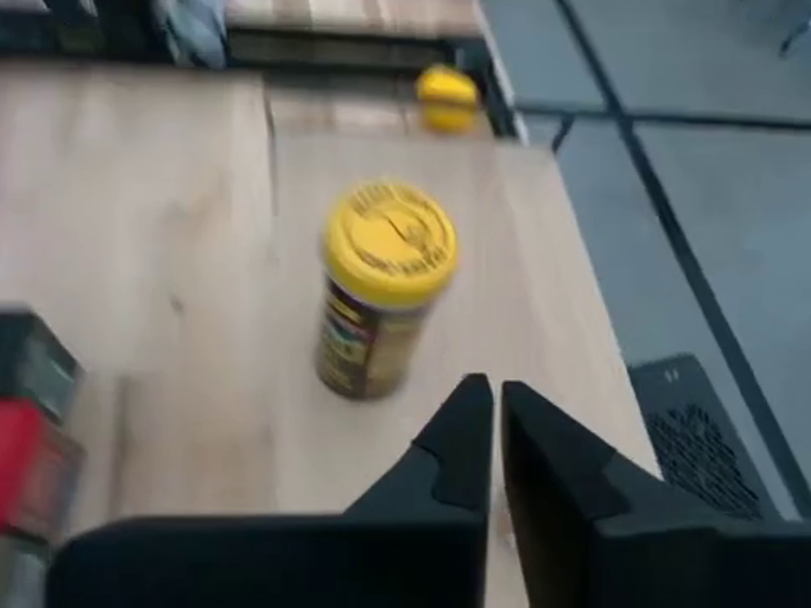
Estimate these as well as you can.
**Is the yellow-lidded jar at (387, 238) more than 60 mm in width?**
nope

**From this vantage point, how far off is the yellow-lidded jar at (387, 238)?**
Somewhere near 190 mm.

